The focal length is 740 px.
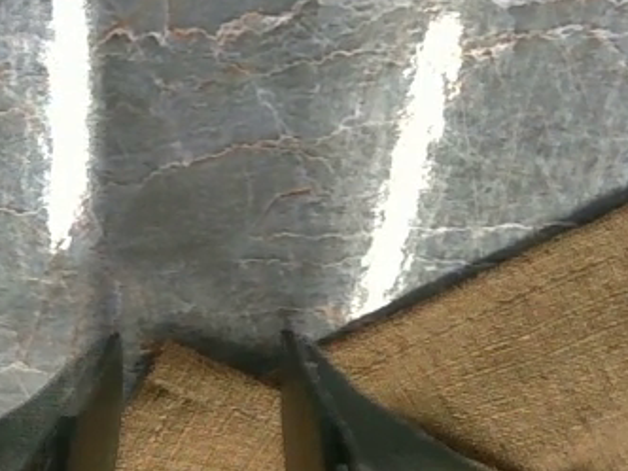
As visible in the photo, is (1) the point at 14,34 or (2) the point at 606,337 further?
(2) the point at 606,337

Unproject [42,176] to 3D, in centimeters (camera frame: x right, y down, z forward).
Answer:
(-4.9, -1.1, 12.9)

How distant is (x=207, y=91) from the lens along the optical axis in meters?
0.125

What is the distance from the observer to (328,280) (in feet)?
0.476

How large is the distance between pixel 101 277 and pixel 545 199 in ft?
0.275

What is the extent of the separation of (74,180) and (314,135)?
0.044m

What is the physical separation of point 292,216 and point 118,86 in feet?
0.128

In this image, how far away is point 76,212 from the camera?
0.437 feet

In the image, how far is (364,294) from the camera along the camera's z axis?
147mm

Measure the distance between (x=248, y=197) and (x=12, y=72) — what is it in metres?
0.046

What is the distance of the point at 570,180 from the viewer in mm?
140

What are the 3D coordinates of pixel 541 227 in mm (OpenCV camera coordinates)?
(41, -1, 144)

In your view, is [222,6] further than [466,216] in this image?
No

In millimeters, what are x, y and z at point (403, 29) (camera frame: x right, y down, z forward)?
(14, -33, 124)

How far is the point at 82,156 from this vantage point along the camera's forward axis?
12.8 centimetres

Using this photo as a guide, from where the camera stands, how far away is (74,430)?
0.091 meters

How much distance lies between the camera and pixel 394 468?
0.086m

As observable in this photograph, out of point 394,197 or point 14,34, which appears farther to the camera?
point 394,197

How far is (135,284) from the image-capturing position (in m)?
0.141

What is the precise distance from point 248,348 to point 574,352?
0.217 ft

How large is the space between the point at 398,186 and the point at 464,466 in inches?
2.36
